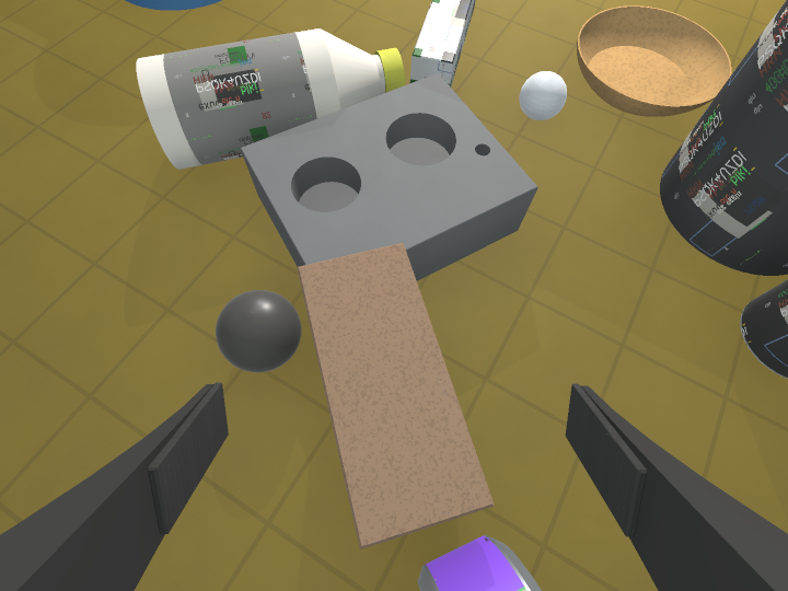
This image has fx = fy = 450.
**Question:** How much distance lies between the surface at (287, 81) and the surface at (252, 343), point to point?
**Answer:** 15.6 centimeters.

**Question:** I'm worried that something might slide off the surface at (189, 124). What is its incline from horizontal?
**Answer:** 63 degrees.

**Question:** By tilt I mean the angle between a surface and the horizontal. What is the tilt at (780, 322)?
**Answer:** 90 degrees.

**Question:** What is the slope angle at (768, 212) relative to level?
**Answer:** 87 degrees.

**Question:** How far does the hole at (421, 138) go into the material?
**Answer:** 2.0 centimeters.

